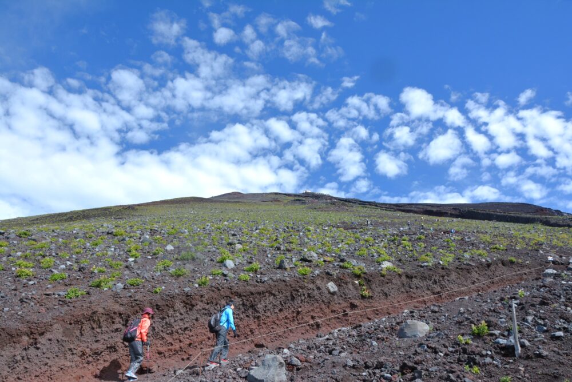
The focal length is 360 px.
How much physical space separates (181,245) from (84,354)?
8.15 m

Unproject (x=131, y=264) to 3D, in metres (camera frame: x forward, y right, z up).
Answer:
(15.74, -6.71, -3.19)

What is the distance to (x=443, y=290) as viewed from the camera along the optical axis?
1725 cm

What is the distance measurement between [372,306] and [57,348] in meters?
11.5

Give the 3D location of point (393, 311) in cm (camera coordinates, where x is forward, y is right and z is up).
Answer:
(1524, 451, -506)

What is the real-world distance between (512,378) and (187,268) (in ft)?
40.5

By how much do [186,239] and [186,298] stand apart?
7113 millimetres

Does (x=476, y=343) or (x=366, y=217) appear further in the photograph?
(x=366, y=217)

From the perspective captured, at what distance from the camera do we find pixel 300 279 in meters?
15.8

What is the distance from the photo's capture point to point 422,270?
18.2 metres

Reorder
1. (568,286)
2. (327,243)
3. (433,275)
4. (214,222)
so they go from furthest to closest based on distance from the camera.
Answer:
(214,222) > (327,243) > (433,275) > (568,286)

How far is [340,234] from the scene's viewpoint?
25.7 metres

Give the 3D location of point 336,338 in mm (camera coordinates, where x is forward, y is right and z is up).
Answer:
(12258, 1711, -4997)

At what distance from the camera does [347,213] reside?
54062mm

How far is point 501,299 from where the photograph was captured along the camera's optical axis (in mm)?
13250

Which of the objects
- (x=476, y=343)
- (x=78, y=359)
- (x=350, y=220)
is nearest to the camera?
(x=476, y=343)

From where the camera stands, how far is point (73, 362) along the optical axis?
35.6 ft

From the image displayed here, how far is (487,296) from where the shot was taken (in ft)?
48.1

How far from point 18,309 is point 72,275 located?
2577 millimetres

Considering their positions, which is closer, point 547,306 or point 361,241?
point 547,306

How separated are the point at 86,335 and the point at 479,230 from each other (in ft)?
96.7

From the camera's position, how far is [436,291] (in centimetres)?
1706

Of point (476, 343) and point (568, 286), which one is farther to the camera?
point (568, 286)
